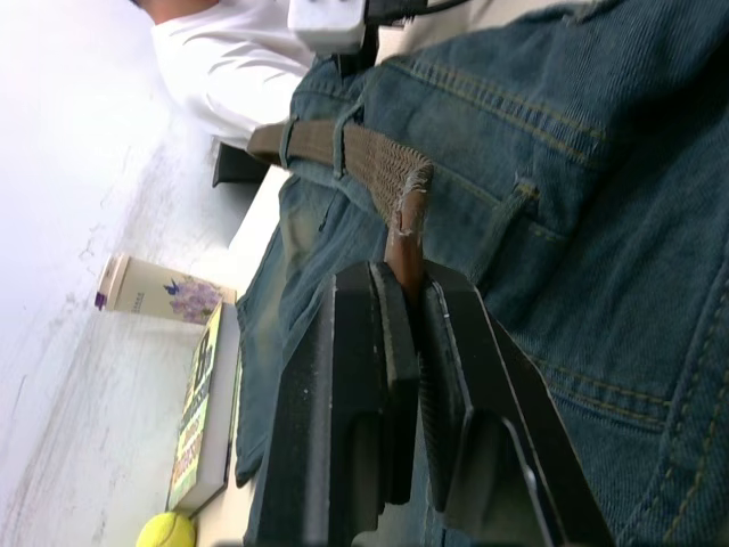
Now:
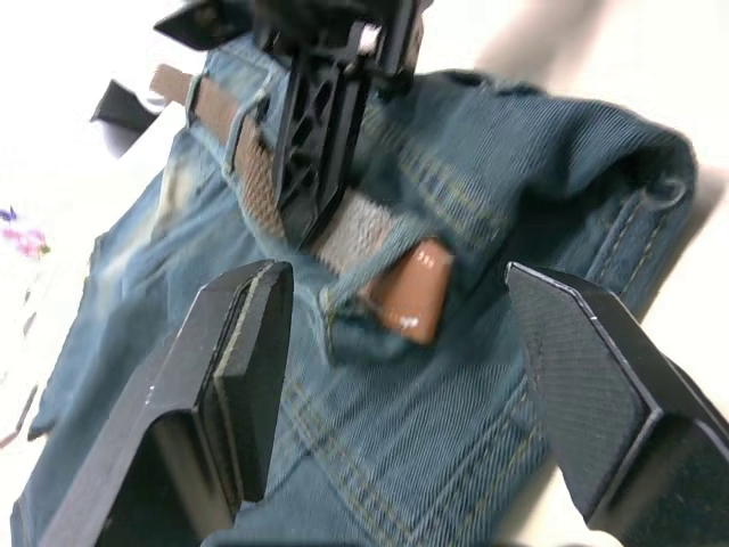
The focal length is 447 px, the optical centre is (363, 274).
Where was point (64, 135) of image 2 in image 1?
[196, 204]
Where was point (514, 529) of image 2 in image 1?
out of view
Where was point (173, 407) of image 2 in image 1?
on the gripper
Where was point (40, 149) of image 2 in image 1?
[181, 223]
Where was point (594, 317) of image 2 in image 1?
on the gripper
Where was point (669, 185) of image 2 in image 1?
out of view
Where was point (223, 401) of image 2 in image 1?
on the gripper
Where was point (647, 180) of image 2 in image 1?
out of view
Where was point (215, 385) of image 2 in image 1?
on the gripper
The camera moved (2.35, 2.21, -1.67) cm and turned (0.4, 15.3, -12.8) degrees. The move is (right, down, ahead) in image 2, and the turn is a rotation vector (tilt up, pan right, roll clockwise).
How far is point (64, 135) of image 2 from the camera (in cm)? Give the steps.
Same point in image 1: (196, 204)
Lens distortion: small
Without the rotation = (196, 204) rotated by (-0.4, -15.3, 12.8) degrees = (66, 142)
Shift in y = 142 - 135 = 7 px, too small to triangulate
Depth ~ 81.7 cm
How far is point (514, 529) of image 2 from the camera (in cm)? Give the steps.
Same point in image 1: out of view, so can't triangulate
Depth ~ 10.4 cm
